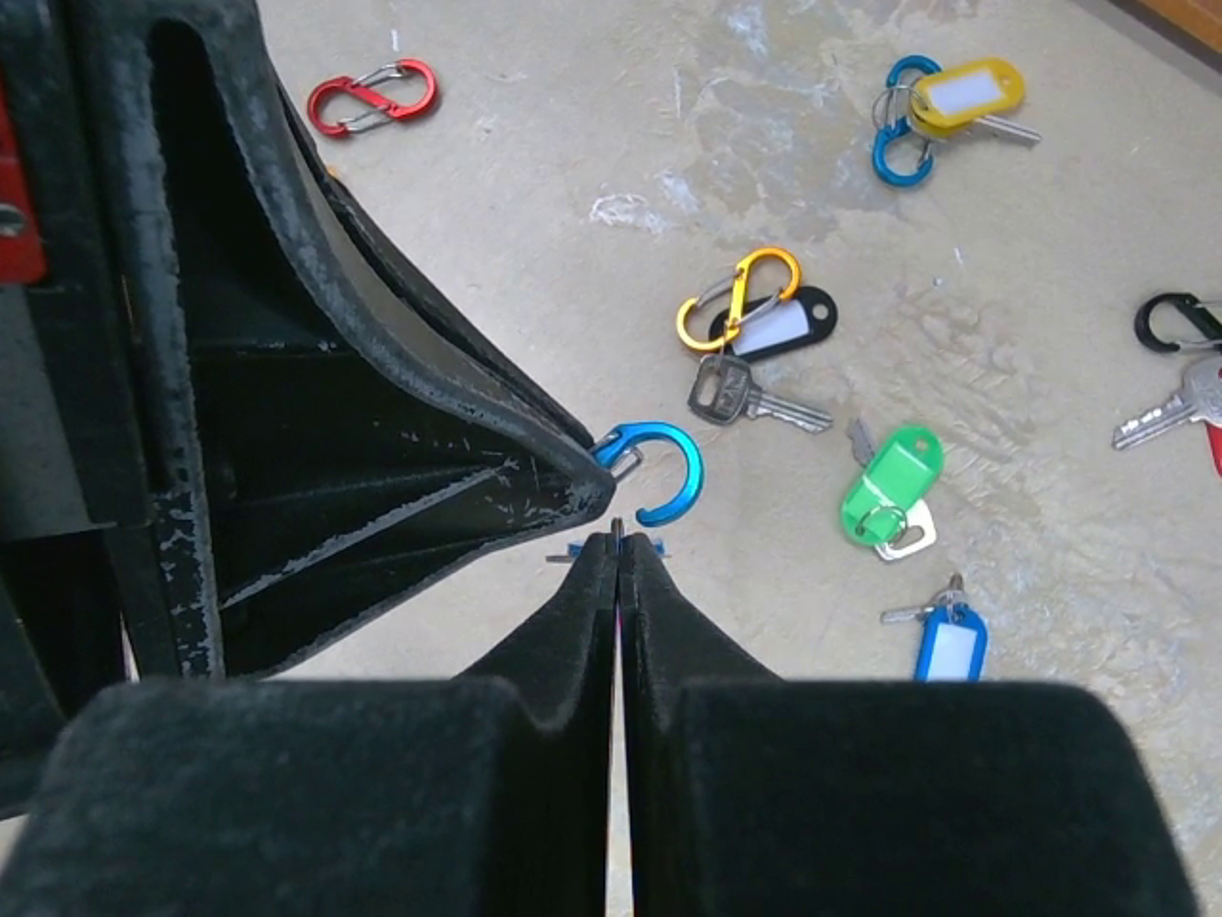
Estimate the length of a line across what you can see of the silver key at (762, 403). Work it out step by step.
True size: about 5.1 cm
Edge pixels: (696, 381), (828, 425)
Size in the image = sqrt((828 - 696)^2 + (425 - 381)^2) = 139 px
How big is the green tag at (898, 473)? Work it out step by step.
True size: about 4.9 cm
Edge pixels: (856, 542), (926, 430)
Size in the image = sqrt((926 - 856)^2 + (542 - 430)^2) = 132 px
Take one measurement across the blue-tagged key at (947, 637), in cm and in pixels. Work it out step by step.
True size: about 2.6 cm
Edge pixels: (918, 654), (982, 619)
Size in the image = sqrt((982 - 918)^2 + (654 - 619)^2) = 73 px
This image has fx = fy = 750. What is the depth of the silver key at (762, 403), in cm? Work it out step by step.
Depth = focal length * true size / size in the image = 750 * 5.1 / 139 = 27.5 cm
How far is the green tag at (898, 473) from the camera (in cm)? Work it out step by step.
Depth = focal length * true size / size in the image = 750 * 4.9 / 132 = 27.8 cm
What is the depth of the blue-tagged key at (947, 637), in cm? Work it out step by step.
Depth = focal length * true size / size in the image = 750 * 2.6 / 73 = 26.7 cm
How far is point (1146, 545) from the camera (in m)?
0.27
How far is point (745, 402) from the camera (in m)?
0.28
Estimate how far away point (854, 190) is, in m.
0.28
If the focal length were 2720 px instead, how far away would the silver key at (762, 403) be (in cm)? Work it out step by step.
Depth = focal length * true size / size in the image = 2720 * 5.1 / 139 = 99.8 cm
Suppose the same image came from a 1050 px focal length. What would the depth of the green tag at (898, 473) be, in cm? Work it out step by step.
Depth = focal length * true size / size in the image = 1050 * 4.9 / 132 = 39.0 cm
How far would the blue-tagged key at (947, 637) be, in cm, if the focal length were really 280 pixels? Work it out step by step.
Depth = focal length * true size / size in the image = 280 * 2.6 / 73 = 10.0 cm
